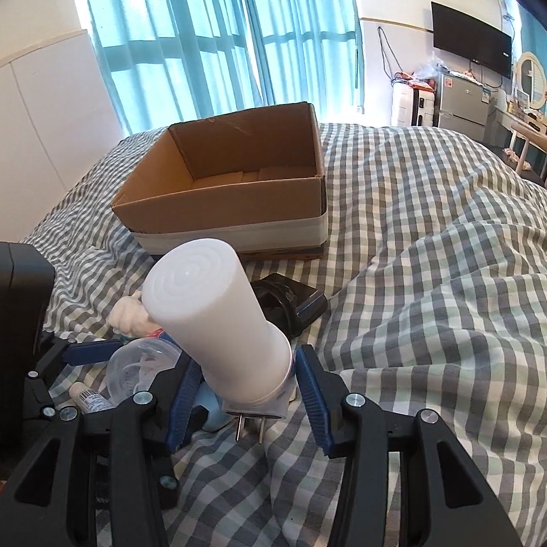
Edge to edge, how wide is the white tube near x=197, y=291? Say it as you would aloud.
=> Three centimetres
Of the white tube near x=197, y=291 and the box near x=271, y=204, which lies nearer to the camera?
=> The white tube
